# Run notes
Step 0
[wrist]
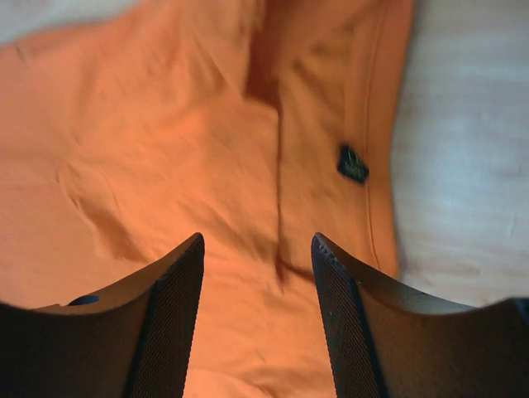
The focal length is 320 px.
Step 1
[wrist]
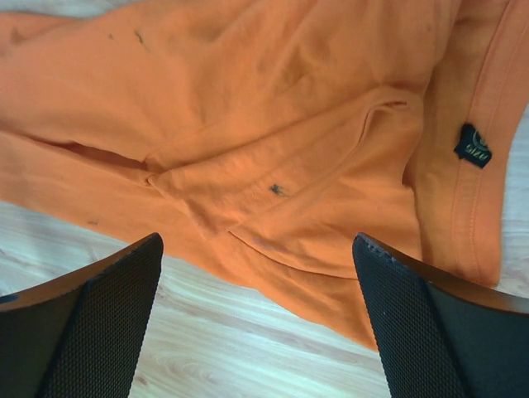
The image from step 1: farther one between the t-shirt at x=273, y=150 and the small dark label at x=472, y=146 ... t-shirt
